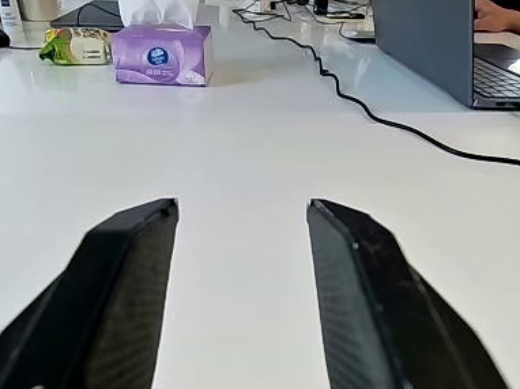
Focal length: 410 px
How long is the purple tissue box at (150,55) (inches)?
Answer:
5.2 in.
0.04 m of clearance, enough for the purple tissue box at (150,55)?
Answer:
Nope.
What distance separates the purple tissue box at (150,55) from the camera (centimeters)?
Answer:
54.7 cm.
